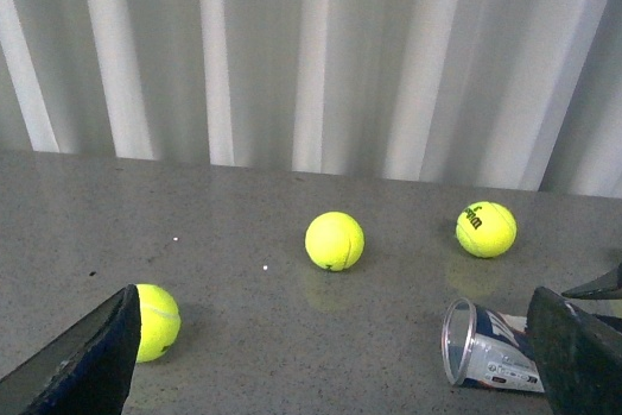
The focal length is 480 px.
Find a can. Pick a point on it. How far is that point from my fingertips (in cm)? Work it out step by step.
Where the fingertips would meet: at (328, 307), depth ≈ 10.2 cm
Can: at (486, 347), depth ≈ 38.7 cm
Ahead = object depth - fingertip depth = 38.7 - 10.2 = 28.5 cm
Right of the fingertips ≈ 15.5 cm
Down from the fingertips ≈ 9.4 cm
Straight-line distance = √(ahead² + right² + down²) = √(28.5² + 15.5² + 9.4²) = 33.8 cm
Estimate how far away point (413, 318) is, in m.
0.495
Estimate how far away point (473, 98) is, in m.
0.696
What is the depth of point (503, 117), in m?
0.706
